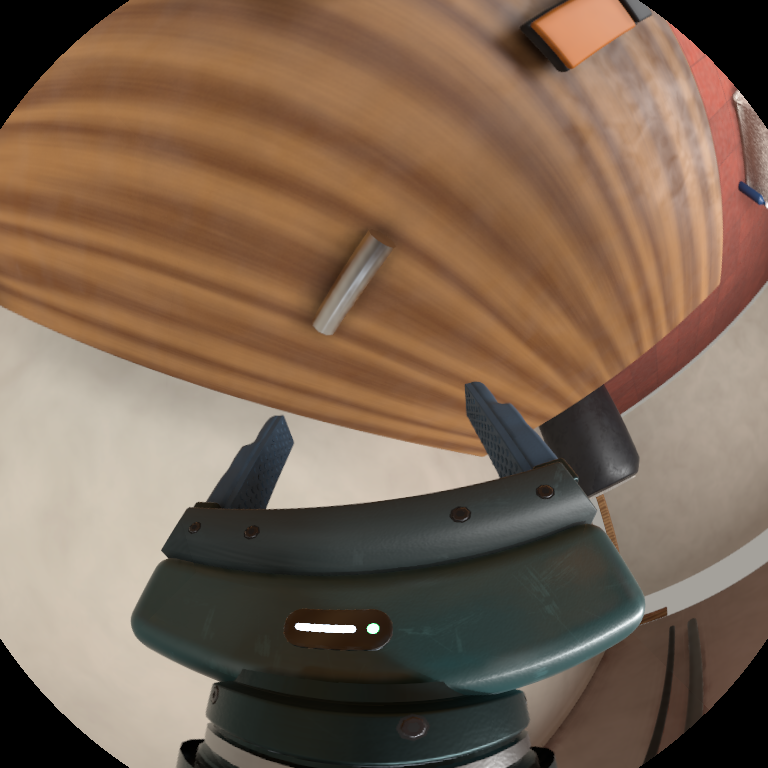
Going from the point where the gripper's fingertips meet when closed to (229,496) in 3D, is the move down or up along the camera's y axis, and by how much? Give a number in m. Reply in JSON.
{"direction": "down", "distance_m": 0.026}

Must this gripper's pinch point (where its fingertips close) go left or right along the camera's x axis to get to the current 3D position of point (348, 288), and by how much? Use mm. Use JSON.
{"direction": "left", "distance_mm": 20}

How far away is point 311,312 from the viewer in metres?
0.223

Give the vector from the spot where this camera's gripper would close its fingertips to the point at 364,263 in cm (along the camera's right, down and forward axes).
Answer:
(-0.8, -9.7, 2.0)

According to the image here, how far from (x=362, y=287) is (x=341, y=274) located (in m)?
0.018

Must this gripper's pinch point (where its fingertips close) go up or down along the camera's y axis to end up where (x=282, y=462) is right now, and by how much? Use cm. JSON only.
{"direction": "down", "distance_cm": 2.4}

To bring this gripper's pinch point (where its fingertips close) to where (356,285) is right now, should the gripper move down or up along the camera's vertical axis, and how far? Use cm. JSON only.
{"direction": "up", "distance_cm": 8.6}

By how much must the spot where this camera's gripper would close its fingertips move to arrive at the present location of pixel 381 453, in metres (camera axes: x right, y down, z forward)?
(-0.004, 0.254, 0.909)

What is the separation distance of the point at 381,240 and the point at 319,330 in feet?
0.285

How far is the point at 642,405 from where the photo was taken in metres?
2.698

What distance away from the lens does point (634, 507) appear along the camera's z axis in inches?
93.49

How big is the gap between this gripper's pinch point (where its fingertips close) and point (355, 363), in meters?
0.137

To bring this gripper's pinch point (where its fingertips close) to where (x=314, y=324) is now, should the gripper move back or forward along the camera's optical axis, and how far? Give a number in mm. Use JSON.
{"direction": "forward", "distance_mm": 62}

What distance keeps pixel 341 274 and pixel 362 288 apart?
0.018 meters

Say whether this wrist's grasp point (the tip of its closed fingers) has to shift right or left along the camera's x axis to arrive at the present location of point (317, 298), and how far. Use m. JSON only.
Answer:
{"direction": "left", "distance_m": 0.049}

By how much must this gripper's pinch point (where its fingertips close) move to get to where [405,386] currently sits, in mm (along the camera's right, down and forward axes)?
(30, -15, 170)

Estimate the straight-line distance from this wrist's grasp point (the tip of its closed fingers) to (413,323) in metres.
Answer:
0.123

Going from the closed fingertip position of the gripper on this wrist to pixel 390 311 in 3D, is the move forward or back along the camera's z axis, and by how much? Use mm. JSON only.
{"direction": "forward", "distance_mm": 81}

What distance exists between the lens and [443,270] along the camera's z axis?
204 millimetres

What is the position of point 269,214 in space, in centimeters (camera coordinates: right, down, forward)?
(-7.7, -11.3, 15.1)
